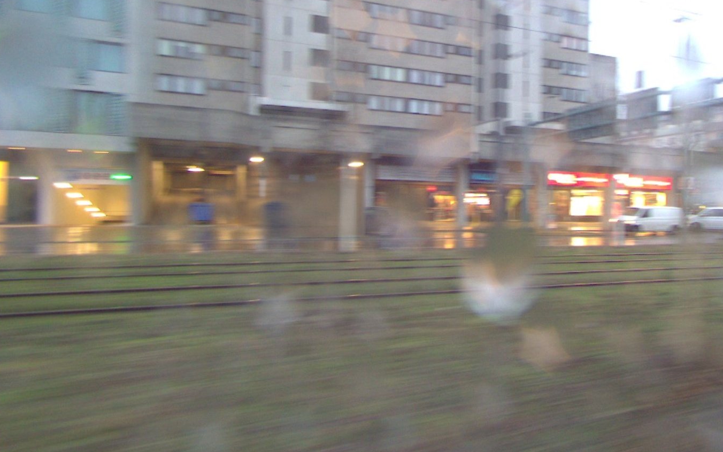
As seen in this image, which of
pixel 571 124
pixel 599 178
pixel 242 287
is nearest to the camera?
pixel 242 287

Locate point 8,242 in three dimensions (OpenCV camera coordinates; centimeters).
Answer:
(-852, 34, 1384)

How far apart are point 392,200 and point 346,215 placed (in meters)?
37.5

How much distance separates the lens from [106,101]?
31912 mm

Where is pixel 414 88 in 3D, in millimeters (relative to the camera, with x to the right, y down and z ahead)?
(5178, -12694, 49818)

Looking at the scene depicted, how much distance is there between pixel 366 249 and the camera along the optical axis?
1532 cm

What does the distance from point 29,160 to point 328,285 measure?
31211mm

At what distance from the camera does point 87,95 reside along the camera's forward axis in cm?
3349

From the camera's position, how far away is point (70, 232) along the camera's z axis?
111 feet

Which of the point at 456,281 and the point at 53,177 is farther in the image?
the point at 53,177

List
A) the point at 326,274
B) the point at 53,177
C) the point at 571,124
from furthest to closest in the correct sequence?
1. the point at 53,177
2. the point at 571,124
3. the point at 326,274

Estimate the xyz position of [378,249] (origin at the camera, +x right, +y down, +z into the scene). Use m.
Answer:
(0.54, 0.64, 15.30)

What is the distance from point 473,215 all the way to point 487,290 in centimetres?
3197

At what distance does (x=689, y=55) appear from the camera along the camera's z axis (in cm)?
411

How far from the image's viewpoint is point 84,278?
8701 mm

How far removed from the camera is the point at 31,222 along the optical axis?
108ft

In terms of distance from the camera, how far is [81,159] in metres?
33.6

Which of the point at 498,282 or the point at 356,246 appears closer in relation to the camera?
the point at 498,282

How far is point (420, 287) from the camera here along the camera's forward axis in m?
7.93

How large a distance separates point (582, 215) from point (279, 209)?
3290 cm

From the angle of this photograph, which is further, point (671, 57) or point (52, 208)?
point (52, 208)

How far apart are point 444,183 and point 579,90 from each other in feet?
76.1

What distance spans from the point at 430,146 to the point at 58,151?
22988 millimetres
